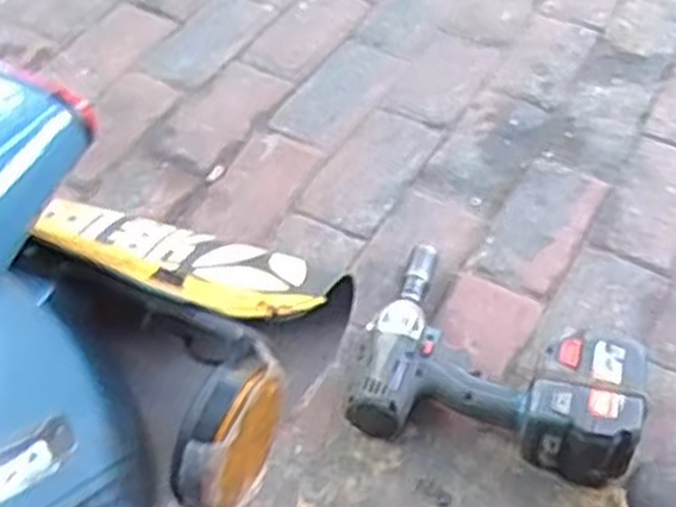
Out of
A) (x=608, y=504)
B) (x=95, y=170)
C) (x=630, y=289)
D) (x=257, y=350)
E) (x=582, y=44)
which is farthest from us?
(x=582, y=44)

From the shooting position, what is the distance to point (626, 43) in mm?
1211

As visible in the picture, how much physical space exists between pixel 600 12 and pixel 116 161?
27.21 inches

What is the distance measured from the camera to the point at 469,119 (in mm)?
1120

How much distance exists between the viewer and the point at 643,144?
1.08 meters

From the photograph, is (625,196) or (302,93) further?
(302,93)

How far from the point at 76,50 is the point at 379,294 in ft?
1.89

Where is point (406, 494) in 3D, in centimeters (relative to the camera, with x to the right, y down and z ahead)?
(6.0, 21.0, 79.5)

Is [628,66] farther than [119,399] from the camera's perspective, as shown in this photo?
Yes

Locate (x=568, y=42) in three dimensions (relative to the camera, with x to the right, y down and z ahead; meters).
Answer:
(0.314, -0.289, 1.221)

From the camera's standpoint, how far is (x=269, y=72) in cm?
119.3

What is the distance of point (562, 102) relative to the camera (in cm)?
113.8

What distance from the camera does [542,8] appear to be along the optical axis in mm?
1267

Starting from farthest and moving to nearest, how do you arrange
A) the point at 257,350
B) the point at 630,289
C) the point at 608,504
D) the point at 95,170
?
1. the point at 95,170
2. the point at 630,289
3. the point at 608,504
4. the point at 257,350

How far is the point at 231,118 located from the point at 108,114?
0.15m

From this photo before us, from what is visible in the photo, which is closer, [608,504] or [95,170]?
[608,504]

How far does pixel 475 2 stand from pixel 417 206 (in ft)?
1.33

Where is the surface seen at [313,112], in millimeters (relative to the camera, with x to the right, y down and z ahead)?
(-30, -175, 1133)

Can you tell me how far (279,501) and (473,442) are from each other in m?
0.18

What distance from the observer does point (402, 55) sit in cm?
120.6

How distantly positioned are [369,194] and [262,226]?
0.427 feet

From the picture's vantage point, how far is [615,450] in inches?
29.27

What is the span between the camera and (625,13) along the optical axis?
125.4 cm
